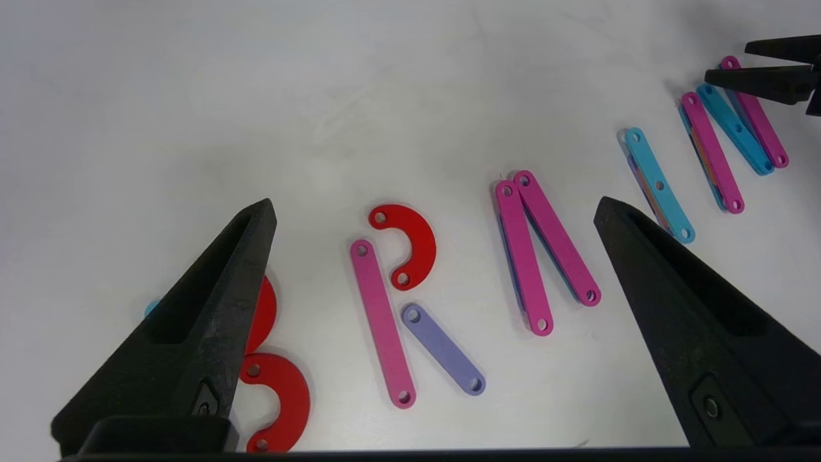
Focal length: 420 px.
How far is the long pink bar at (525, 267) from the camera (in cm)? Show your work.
True size ~ 12.9 cm
Edge pixels: (503, 181), (543, 335)
Size in pixels = sqrt((543 - 503)**2 + (335 - 181)**2) = 159 px
Depth = focal length * true size / size in pixels = 420 * 12.9 / 159 = 34.1 cm
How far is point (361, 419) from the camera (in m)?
0.299
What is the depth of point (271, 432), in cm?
27.8
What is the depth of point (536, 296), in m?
0.336
